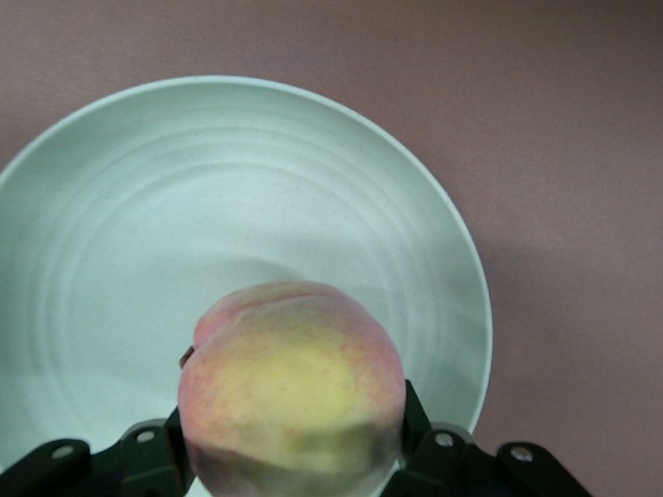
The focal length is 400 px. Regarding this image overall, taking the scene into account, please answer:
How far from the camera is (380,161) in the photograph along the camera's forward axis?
0.582 feet

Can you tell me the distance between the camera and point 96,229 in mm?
178

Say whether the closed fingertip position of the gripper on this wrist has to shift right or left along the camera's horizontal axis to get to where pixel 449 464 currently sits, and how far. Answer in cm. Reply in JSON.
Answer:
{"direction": "right", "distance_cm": 4.0}

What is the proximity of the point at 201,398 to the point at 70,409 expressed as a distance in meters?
0.12

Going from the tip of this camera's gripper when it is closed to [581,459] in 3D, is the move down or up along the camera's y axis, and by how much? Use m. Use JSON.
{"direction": "down", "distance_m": 0.052}

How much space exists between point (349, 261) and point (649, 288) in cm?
15.3

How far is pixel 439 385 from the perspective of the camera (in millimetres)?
195

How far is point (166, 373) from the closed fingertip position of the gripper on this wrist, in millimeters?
76

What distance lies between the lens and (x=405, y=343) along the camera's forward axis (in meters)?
0.20

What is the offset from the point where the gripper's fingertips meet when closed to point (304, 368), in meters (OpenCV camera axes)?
(0.002, -0.026, -0.050)

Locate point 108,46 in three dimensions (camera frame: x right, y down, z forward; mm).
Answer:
(-100, -91, 176)

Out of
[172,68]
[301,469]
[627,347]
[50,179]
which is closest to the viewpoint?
[301,469]

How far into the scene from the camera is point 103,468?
0.347 feet

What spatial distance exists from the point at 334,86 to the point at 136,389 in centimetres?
17.1

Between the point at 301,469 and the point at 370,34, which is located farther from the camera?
the point at 370,34

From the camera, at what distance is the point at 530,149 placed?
19.0cm

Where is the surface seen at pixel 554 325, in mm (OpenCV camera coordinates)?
(111, 38, 200)

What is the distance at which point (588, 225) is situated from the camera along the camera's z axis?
19.6 centimetres

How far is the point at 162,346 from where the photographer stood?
19.0cm

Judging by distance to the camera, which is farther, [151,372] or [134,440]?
[151,372]

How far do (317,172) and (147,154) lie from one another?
7.4 centimetres

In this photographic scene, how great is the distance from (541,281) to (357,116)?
0.12 meters

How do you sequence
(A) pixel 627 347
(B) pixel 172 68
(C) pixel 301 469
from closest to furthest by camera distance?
(C) pixel 301 469
(B) pixel 172 68
(A) pixel 627 347

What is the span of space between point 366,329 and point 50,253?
0.472ft

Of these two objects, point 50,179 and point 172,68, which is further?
point 172,68

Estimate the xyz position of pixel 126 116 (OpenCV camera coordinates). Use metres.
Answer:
(-0.081, -0.053, 0.156)

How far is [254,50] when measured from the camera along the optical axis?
0.18m
